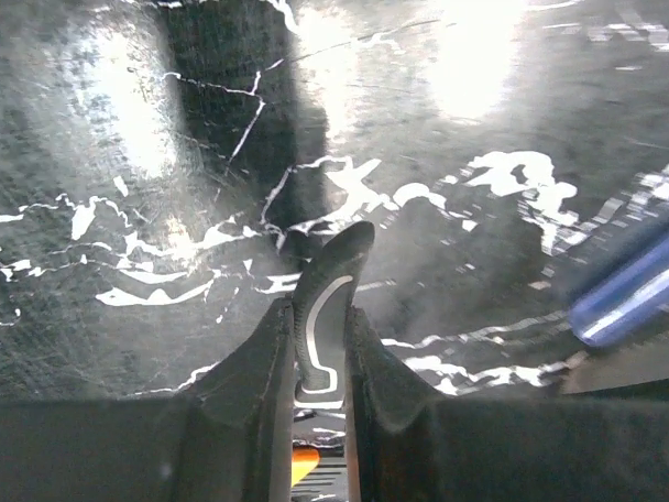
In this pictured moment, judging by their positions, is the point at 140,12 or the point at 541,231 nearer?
the point at 140,12

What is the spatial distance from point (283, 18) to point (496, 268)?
0.397ft

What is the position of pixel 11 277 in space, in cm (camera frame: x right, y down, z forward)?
(-9.5, 0.8, 13.7)

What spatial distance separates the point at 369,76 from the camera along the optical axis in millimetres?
118

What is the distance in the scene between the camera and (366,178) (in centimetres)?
14.0

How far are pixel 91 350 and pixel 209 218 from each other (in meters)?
0.07

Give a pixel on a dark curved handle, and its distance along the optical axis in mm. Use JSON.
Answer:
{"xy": [337, 264], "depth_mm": 134}

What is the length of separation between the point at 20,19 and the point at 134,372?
0.422 ft

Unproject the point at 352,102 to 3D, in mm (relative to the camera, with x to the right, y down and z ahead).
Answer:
(5, -38, 122)

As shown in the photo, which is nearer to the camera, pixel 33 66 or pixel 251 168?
pixel 33 66

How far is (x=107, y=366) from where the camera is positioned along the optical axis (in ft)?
0.57

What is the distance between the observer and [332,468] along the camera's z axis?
0.28m

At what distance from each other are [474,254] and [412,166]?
0.05 meters

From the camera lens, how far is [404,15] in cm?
11.0

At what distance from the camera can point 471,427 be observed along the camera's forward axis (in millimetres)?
32

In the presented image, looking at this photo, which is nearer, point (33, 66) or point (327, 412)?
point (33, 66)

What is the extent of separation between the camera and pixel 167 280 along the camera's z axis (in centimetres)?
15.1

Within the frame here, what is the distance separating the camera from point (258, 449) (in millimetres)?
53

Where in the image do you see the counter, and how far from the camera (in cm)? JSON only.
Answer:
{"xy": [88, 209], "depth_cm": 12.7}
